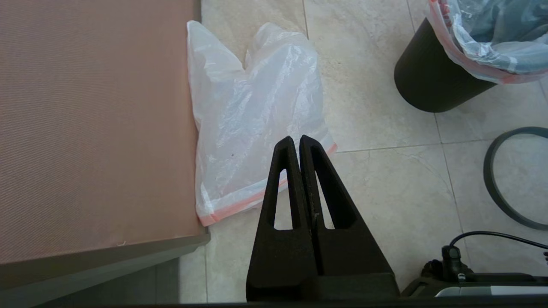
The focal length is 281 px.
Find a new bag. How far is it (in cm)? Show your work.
Pixel: (252, 120)
Opposite edges: (195, 123), (322, 117)
Size in pixels = √((322 - 195)² + (123 - 117)²) = 127 px
Real size ≈ 27.2 cm
Distance from the camera = focal length · real size / size in pixels = 281 · 27.2 / 127 = 60.2 cm
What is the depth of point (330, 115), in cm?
72.8
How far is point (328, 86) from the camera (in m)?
0.748
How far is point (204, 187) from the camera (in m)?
0.560
